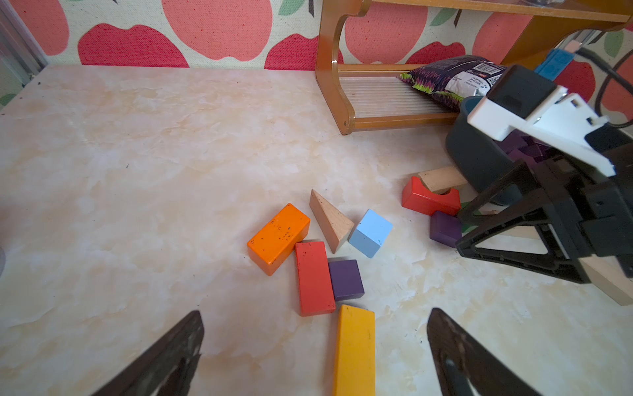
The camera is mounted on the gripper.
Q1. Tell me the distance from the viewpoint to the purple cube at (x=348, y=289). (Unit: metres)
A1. 0.201 m

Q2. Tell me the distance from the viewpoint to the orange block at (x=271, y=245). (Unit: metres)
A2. 0.201 m

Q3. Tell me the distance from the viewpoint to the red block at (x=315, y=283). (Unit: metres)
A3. 0.198 m

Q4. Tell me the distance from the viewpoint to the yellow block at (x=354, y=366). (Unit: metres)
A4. 0.166 m

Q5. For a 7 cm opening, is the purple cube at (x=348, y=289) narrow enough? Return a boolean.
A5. True

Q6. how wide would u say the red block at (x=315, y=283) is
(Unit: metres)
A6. 0.029 m

